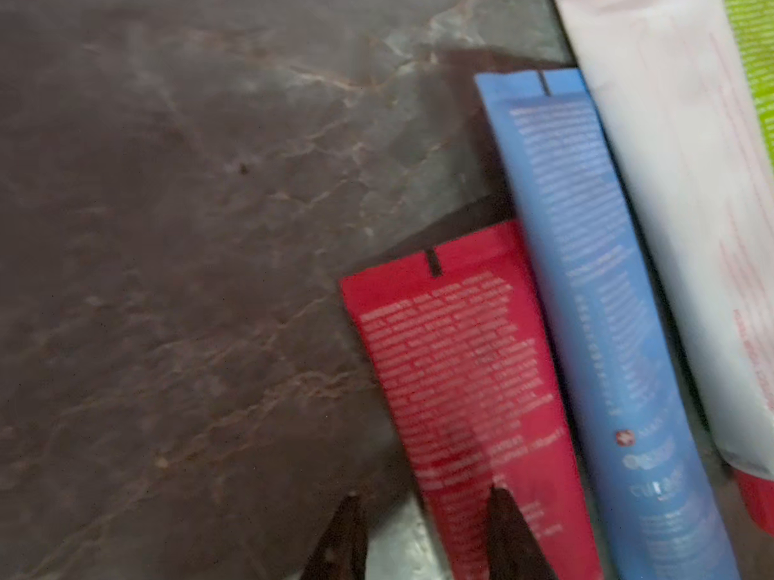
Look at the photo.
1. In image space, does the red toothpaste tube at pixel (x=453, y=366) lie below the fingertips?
No
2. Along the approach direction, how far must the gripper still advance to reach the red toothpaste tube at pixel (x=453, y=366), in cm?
Around 1.5 centimeters
